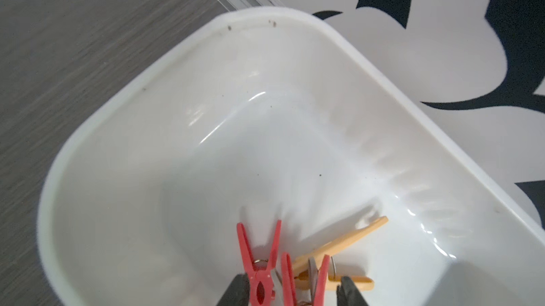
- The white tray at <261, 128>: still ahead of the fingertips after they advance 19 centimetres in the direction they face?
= no
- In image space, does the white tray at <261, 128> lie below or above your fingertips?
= above
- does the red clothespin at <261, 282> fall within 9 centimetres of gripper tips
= yes
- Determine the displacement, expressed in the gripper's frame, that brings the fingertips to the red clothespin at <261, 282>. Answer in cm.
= 2.5 to the left, 3.9 down, 3.0 forward
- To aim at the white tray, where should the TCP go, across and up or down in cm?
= 3.0 to the left, 3.1 up
